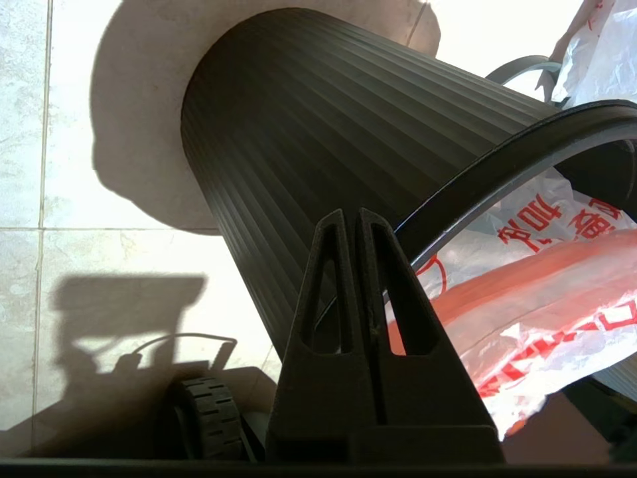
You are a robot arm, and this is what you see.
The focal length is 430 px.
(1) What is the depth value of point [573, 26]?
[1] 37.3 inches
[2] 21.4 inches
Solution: [2]
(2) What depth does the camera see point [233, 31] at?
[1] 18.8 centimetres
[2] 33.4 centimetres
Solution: [2]
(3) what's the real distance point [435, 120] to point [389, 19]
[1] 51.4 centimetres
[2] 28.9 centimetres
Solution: [2]
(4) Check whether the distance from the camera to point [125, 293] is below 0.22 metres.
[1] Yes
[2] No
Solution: [2]
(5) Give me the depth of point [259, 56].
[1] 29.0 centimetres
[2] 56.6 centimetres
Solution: [1]
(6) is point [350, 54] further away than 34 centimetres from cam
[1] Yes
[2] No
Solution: [2]
